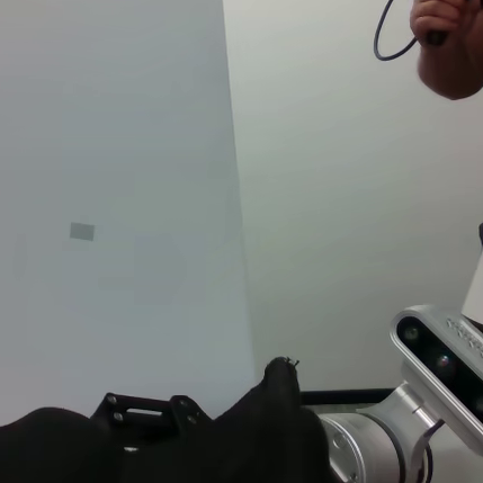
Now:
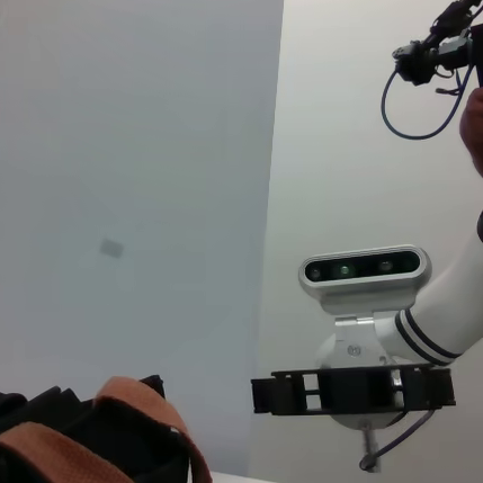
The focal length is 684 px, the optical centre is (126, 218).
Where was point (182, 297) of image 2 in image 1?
[166, 268]
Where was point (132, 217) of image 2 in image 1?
[97, 194]
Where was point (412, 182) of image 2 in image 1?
[350, 80]
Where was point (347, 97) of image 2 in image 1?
[273, 3]
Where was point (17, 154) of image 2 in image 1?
out of view
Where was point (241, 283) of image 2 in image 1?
[223, 241]
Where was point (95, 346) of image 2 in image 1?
[84, 335]
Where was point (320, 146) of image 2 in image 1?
[254, 59]
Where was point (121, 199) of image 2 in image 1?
[81, 177]
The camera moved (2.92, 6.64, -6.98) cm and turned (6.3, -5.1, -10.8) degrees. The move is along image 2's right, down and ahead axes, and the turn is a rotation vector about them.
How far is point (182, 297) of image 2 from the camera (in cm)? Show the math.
Match in image 1: (166, 268)
Lens distortion: small
With the camera's turn undone = (166, 268) rotated by (-6.3, 5.1, 10.8) degrees = (211, 358)
Disparity in y = 358 - 297 = 61 px
Pixels from centre = 358 - 218 = 140 px
Depth = (focal length * move down - pixels from centre * move ahead) / disparity = (684 * 6.64 - 140 * (-6.98)) / 61 = (4541.76 - (-977.2)) / 61 = 5518.96 / 61 = 90.5 cm
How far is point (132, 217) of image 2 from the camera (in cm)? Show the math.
Match in image 1: (97, 194)
Lens distortion: small
With the camera's turn undone = (97, 194) rotated by (-6.3, 5.1, 10.8) degrees = (156, 270)
Disparity in y = 270 - 217 = 53 px
Pixels from centre = 270 - 218 = 52 px
Depth = (focal length * move down - pixels from centre * move ahead) / disparity = (684 * 6.64 - 52 * (-6.98)) / 53 = (4541.76 - (-362.96)) / 53 = 4904.72 / 53 = 92.5 cm
